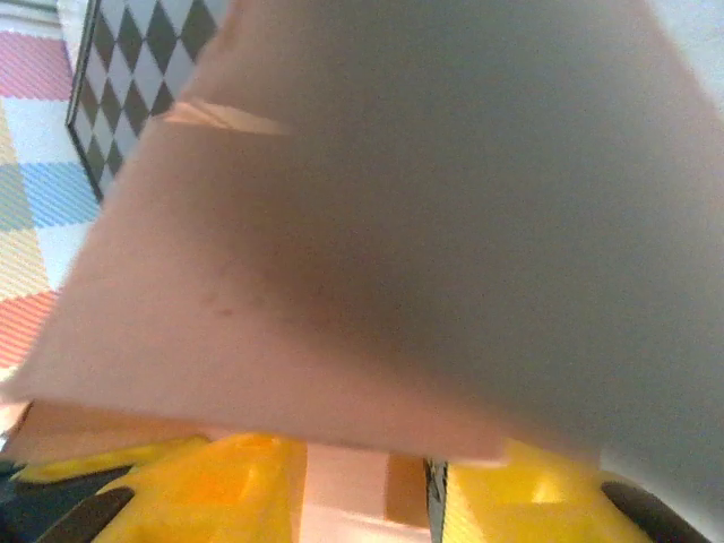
Of pixel (253,494) and pixel (35,266), which lies nearer to the camera? -> Pixel (253,494) is closer to the camera.
